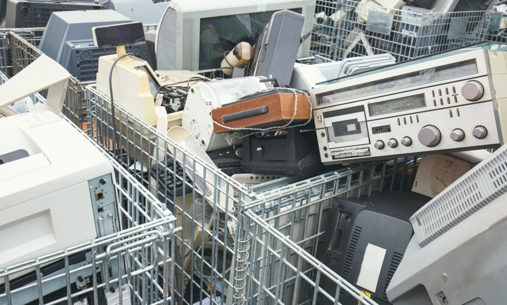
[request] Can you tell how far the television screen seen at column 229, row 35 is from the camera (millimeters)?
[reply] It's roughly 2948 millimeters from the lens.
